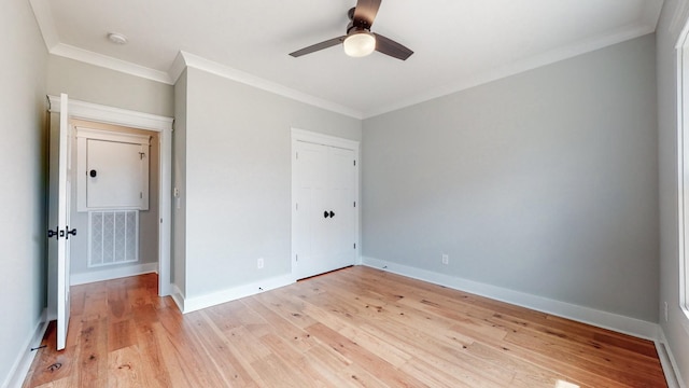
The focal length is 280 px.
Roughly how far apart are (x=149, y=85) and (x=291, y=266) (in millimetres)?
2633

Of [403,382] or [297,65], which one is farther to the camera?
[297,65]

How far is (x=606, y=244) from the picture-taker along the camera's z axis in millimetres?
2412

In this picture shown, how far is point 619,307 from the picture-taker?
7.75 ft

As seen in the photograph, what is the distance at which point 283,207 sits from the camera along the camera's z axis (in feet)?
11.7

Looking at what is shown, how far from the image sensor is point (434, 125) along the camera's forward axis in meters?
3.62

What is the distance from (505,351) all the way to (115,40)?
13.4 feet

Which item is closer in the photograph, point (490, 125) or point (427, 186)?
point (490, 125)

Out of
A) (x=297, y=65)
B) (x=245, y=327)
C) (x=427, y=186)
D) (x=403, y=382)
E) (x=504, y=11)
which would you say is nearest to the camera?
(x=403, y=382)

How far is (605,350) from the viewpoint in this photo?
2062 mm

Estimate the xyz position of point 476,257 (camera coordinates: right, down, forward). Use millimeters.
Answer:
(1548, 739, 3240)

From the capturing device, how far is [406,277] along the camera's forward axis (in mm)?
3850

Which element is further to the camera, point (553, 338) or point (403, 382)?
point (553, 338)

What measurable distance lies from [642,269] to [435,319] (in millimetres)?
1715

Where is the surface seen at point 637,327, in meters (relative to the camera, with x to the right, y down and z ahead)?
(2.41, 1.09, 2.27)

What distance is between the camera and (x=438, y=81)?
3332 mm

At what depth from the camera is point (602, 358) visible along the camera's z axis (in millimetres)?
1975

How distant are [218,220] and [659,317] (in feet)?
13.1

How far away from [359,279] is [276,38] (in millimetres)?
2984

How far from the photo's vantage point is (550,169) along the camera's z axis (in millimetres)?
2703

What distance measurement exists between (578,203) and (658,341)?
1162mm

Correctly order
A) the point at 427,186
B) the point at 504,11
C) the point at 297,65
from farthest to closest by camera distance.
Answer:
the point at 427,186 → the point at 297,65 → the point at 504,11

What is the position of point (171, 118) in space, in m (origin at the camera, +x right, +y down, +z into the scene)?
(-1.97, -0.87, 3.15)
